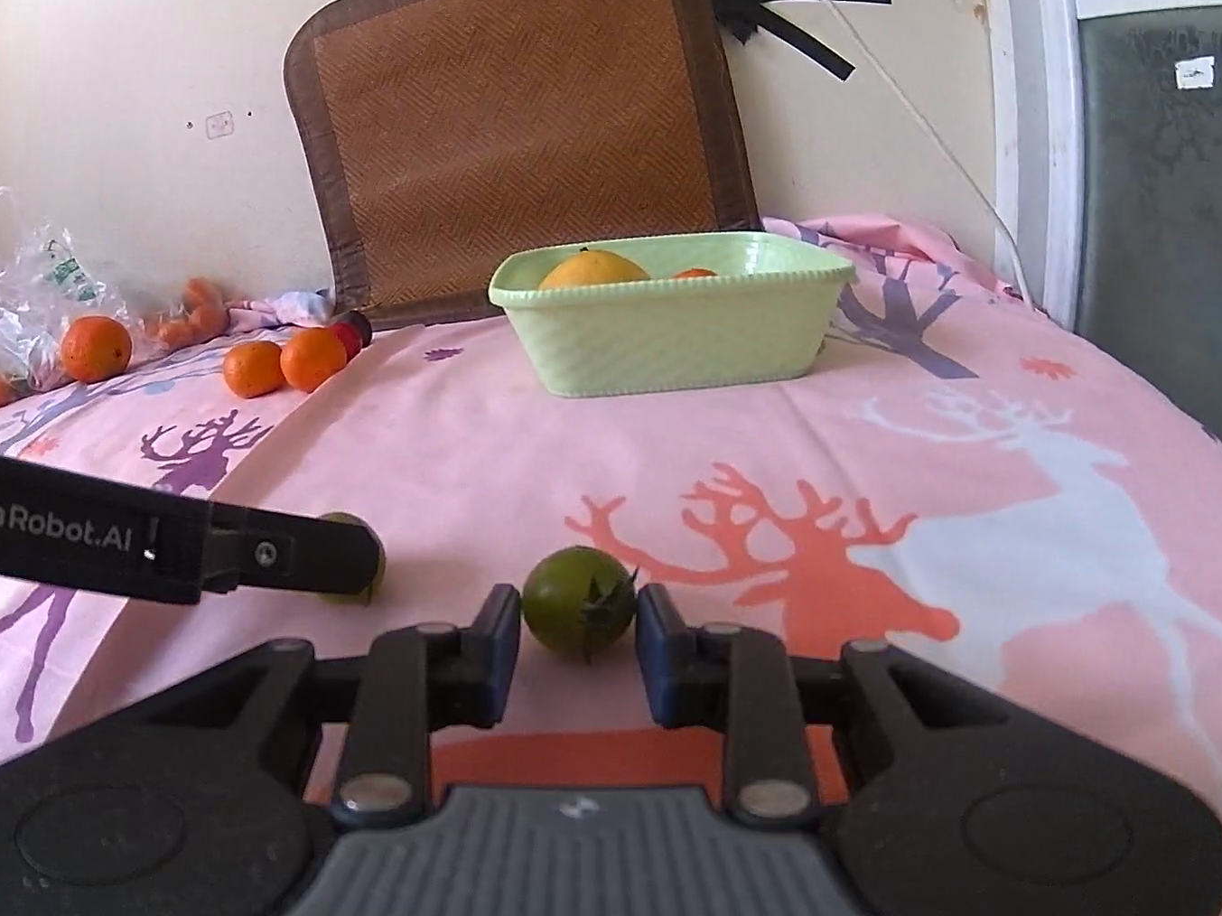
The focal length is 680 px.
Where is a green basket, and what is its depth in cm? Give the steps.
Pixel: (752, 323)
Edge pixels: (513, 325), (836, 299)
Apparent size = √((836 - 513)² + (325 - 299)²) = 324 px
Actual size ≈ 14.5 cm
Depth = focal length · actual size / apparent size = 680 · 14.5 / 324 = 30.4 cm
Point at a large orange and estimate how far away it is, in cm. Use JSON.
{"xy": [316, 356], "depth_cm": 35.3}
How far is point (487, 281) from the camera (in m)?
0.577
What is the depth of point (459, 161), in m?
0.543
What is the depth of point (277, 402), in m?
0.357
